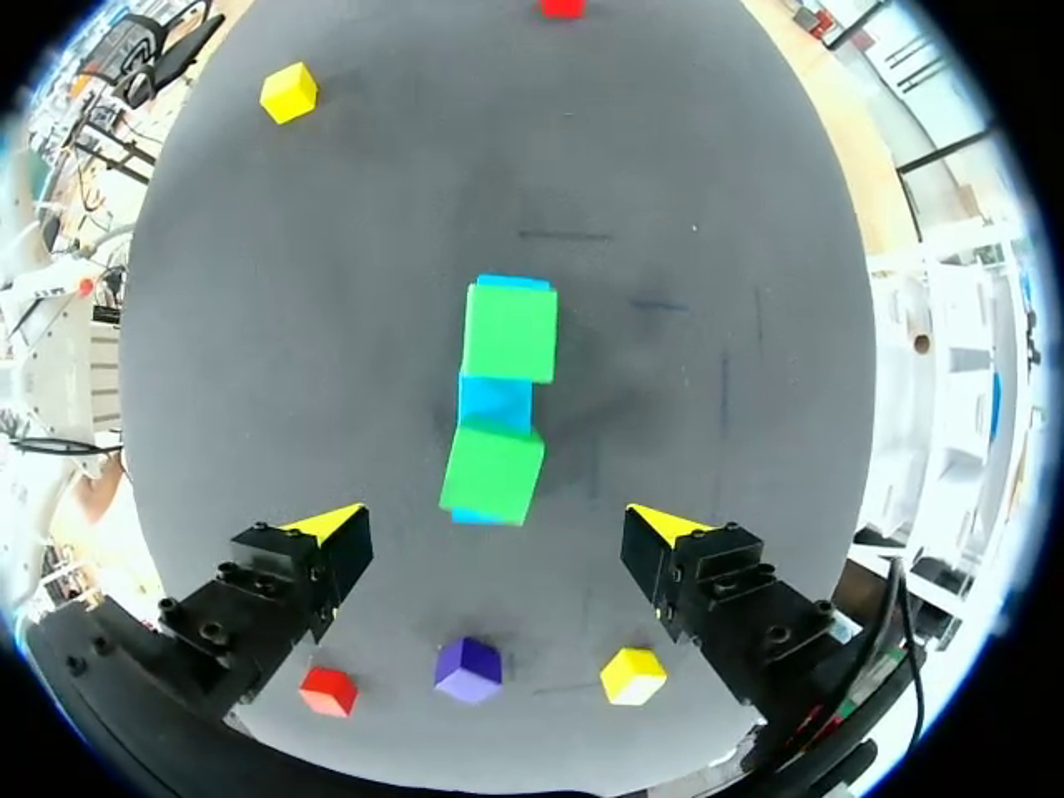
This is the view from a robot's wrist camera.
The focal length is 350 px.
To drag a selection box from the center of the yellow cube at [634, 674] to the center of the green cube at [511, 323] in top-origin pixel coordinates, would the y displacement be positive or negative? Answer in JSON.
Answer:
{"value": "negative"}
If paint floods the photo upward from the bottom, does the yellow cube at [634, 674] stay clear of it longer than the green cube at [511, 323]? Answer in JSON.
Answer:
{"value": "no"}
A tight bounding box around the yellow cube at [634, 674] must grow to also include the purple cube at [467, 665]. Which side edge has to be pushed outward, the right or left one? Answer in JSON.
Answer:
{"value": "left"}
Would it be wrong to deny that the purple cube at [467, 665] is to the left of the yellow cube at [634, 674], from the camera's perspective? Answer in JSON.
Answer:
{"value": "yes"}
